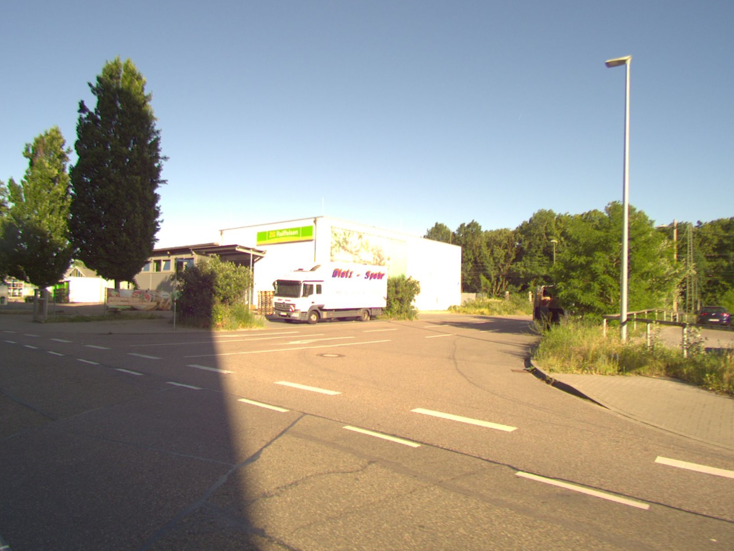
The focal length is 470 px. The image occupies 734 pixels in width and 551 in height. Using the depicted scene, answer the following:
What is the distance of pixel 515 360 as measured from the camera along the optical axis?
13931mm

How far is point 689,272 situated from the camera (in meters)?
25.7

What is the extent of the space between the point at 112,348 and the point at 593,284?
19078 mm

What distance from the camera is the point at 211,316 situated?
22.6 meters

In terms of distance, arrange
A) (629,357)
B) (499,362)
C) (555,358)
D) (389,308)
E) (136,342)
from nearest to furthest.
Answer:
(629,357) → (555,358) → (499,362) → (136,342) → (389,308)

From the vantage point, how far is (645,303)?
21.5 meters

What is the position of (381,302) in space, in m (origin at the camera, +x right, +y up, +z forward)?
(0.90, -1.76, 31.63)

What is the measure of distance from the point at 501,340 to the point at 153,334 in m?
16.4

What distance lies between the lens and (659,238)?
20386 millimetres

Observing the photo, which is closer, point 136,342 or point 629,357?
point 629,357

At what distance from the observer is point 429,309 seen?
5284 cm

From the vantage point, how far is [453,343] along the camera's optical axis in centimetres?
1966

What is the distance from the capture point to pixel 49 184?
108 ft

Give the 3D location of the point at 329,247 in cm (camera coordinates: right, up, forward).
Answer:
(-324, 227, 3954)

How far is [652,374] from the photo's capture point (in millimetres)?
10128

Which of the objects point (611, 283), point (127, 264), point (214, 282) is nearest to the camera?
point (611, 283)

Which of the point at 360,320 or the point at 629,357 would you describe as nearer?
the point at 629,357

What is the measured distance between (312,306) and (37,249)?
2192cm

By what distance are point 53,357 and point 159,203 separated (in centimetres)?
1812

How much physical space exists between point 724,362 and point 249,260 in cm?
3955

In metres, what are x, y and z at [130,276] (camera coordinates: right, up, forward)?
(-13.54, -0.05, 25.80)

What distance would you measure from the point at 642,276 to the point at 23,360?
22.5m

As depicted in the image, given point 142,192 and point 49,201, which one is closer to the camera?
point 142,192
